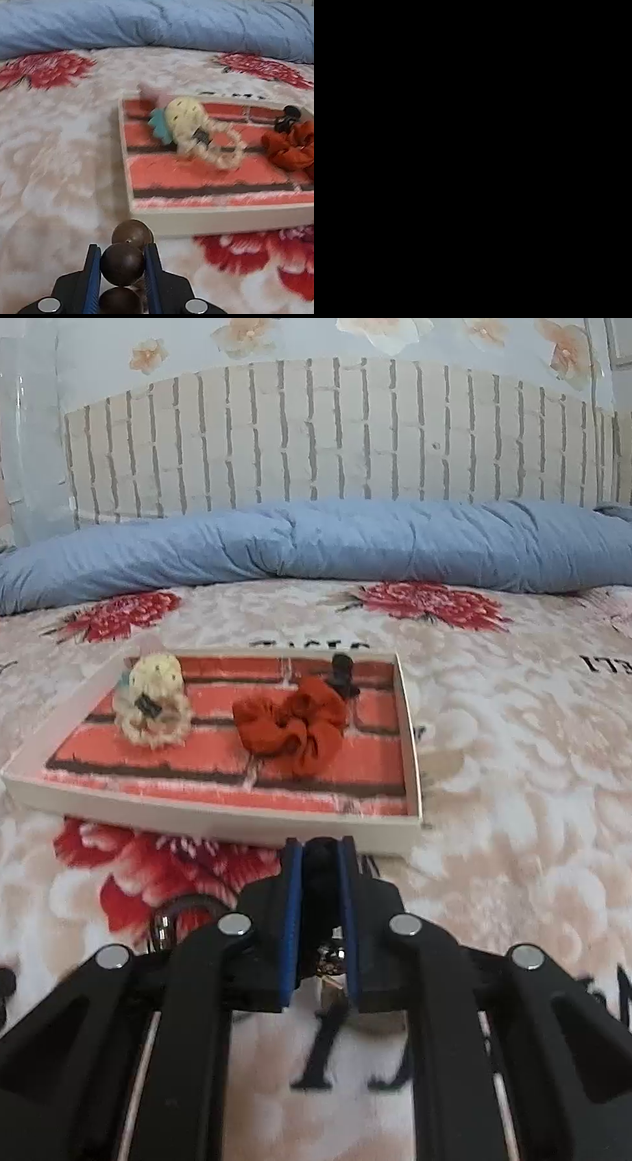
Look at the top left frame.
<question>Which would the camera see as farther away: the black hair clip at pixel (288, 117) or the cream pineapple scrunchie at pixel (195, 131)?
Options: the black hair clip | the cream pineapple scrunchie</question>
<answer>the black hair clip</answer>
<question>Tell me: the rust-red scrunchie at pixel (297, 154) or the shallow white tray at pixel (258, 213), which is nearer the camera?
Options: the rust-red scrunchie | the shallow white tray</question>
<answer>the shallow white tray</answer>
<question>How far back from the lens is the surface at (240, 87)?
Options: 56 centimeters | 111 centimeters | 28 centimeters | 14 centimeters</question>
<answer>56 centimeters</answer>
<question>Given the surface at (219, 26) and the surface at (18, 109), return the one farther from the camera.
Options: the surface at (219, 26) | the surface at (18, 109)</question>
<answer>the surface at (219, 26)</answer>
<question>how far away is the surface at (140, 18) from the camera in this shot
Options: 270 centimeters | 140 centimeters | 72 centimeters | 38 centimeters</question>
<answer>72 centimeters</answer>
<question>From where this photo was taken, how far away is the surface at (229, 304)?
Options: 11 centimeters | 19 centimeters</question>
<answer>19 centimeters</answer>
